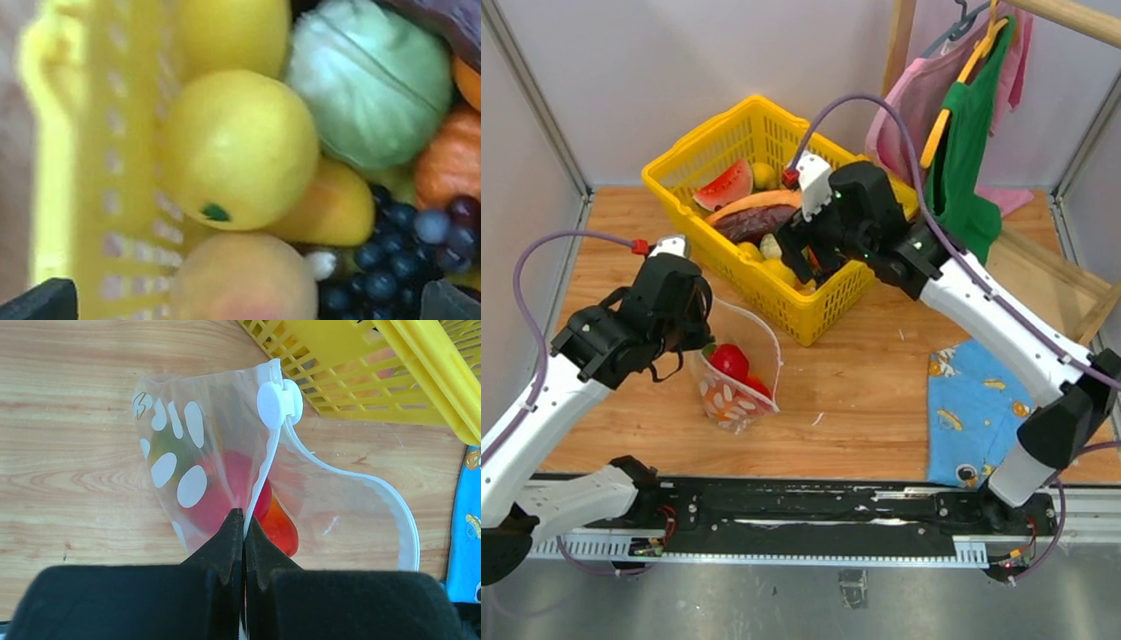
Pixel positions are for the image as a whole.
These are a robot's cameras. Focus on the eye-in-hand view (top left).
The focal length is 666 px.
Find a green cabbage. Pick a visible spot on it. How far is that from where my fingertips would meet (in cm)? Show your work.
Where the fingertips would meet: at (246, 298), depth: about 14.9 cm
Green cabbage: at (369, 77), depth: about 33.9 cm
Forward = object depth - fingertip depth = 33.9 - 14.9 = 19.0 cm
Right of the fingertips: about 5.5 cm
Down from the fingertips: about -8.8 cm
Distance = sqrt(forward^2 + right^2 + down^2) = sqrt(19.0^2 + 5.5^2 + (-8.8)^2) = 21.6 cm
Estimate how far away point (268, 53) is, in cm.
34.6
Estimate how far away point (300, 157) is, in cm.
32.0
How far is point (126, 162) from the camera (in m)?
0.264
